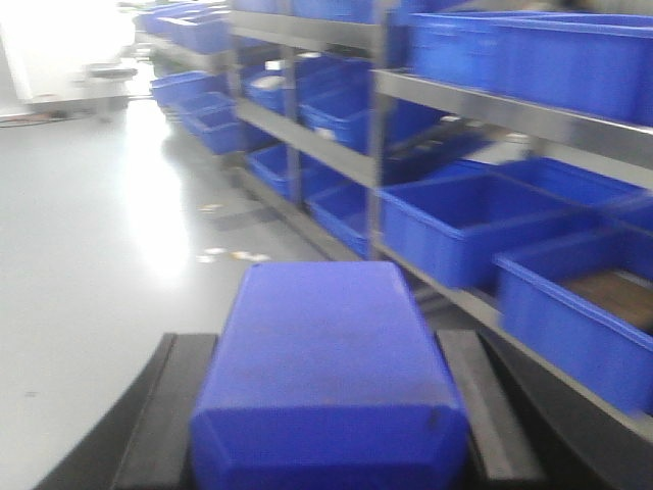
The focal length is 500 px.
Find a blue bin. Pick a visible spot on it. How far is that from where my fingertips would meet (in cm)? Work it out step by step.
Where the fingertips would meet: at (326, 353), depth ≈ 12.0 cm
Blue bin: at (330, 392), depth ≈ 8.6 cm
Forward = object depth − fingertip depth = 8.6 − 12.0 = -3.4 cm
Right of the fingertips ≈ 0.1 cm
Down from the fingertips ≈ -0.2 cm
Total distance = √(forward² + right² + down²) = √((-3.4)² + 0.1² + (-0.2)²) = 3.4 cm
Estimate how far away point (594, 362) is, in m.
0.998
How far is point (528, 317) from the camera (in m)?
1.132
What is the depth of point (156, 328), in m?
2.011
